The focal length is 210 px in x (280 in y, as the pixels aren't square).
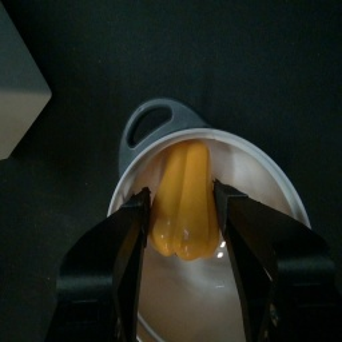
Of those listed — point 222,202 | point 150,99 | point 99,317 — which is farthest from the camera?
point 150,99

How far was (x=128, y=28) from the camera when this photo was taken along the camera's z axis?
0.156 m

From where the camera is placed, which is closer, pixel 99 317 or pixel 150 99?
pixel 99 317

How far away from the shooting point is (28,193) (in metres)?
0.203

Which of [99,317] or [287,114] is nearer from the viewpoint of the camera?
[99,317]

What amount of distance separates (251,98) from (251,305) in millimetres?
97

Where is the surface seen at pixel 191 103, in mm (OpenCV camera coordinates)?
(14, -36, 152)

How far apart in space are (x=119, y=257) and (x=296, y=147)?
0.412ft

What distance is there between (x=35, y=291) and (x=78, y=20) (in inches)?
8.18

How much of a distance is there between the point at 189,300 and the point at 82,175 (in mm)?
119

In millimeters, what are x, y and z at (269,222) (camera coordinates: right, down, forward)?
(42, 17, 89)

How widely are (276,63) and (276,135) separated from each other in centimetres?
3.5

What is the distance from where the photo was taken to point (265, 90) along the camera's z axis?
140mm

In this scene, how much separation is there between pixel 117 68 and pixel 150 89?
0.030 meters

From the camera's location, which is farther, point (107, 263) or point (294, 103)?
point (294, 103)

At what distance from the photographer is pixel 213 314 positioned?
0.497ft

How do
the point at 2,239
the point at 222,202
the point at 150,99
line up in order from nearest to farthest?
the point at 222,202, the point at 150,99, the point at 2,239

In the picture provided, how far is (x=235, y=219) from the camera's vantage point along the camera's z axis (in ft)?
0.353

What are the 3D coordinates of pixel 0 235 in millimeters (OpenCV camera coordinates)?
(-183, 53, 222)

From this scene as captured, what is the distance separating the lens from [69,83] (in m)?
0.174

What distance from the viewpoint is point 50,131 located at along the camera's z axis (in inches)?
7.32

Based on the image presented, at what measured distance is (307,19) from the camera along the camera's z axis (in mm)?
128

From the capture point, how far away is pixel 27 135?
19.3 cm
